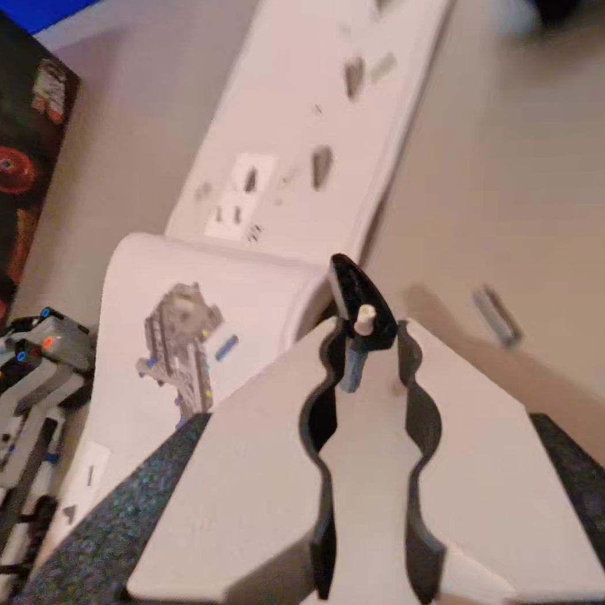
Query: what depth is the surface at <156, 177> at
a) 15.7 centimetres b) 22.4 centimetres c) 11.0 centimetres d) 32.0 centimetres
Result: d
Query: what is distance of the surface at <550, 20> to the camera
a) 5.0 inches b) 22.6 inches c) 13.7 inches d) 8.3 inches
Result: d
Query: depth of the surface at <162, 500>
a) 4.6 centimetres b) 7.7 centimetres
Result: b
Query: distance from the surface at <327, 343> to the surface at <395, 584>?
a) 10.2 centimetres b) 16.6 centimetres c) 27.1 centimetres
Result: a
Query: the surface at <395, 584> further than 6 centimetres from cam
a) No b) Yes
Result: b
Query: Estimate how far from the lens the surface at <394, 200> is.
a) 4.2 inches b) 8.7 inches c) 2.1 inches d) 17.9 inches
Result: b
